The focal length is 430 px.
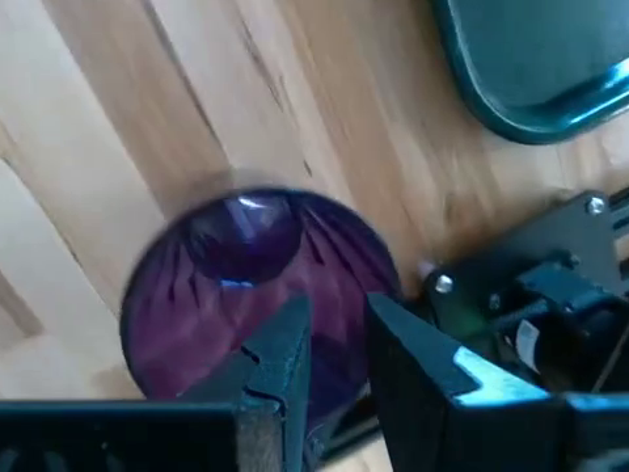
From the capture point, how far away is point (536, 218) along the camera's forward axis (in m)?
0.27

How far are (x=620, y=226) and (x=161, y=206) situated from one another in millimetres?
296

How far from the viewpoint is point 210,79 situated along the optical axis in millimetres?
215

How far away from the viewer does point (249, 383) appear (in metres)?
0.06

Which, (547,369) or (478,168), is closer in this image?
(547,369)

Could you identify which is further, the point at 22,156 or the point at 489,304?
the point at 489,304

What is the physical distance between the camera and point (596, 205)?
263 mm

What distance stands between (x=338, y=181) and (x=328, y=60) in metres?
0.07

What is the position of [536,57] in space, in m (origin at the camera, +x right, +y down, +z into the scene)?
(0.132, -0.106, 0.254)

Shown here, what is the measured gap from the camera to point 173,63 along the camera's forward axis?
20.8cm

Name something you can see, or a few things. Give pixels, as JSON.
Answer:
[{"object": "cup", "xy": [229, 281]}]

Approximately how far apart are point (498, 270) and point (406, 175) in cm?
8.2

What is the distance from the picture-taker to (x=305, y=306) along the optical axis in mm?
96

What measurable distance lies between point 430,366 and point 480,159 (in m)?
0.23

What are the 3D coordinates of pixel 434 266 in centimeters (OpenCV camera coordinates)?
(7.9, 2.0, 28.2)

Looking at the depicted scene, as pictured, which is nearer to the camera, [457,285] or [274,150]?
[274,150]

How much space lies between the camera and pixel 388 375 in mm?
85

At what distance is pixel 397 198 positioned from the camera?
0.26m
